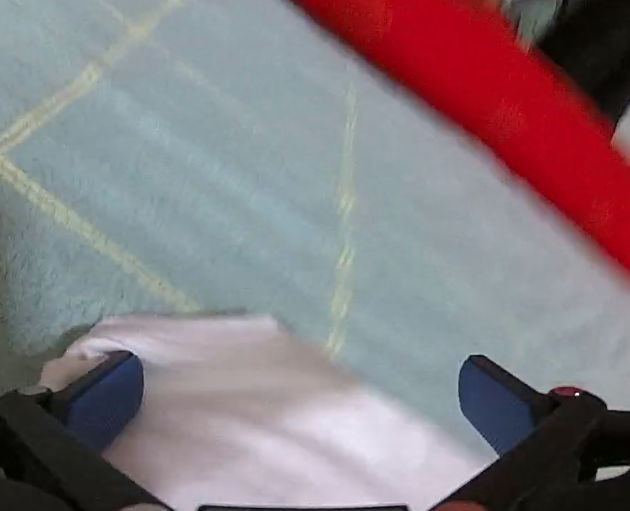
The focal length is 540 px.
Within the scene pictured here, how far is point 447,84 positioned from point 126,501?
53.6 centimetres

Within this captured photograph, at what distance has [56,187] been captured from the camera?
0.188 metres

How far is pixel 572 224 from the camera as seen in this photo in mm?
649

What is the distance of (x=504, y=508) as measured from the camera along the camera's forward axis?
0.206ft

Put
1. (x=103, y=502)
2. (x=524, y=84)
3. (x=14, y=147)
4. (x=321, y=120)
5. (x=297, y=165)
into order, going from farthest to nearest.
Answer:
1. (x=524, y=84)
2. (x=321, y=120)
3. (x=297, y=165)
4. (x=14, y=147)
5. (x=103, y=502)

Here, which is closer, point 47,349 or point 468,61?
point 47,349

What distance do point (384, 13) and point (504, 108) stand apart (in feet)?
0.602

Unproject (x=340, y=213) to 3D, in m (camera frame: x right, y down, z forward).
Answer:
(0.016, -0.025, 0.323)

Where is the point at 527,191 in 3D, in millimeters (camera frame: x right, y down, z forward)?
(264, -78, 632)

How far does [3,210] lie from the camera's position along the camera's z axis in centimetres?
16.4

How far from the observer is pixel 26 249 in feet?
0.535

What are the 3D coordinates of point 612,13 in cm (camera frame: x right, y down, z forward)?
(89.3, -70.9, 130.8)

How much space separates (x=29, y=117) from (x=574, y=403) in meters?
0.216

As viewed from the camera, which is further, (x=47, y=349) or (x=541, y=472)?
(x=47, y=349)

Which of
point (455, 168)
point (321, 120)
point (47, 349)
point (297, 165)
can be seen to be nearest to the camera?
point (47, 349)

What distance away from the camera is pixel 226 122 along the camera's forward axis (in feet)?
0.974

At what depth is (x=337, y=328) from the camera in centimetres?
25.4

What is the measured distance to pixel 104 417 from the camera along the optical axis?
116 mm

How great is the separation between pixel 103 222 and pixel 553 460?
0.175m

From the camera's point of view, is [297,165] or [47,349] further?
[297,165]

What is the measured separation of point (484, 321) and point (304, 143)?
0.175 metres

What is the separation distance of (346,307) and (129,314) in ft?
0.411

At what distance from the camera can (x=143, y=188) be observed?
0.220 meters
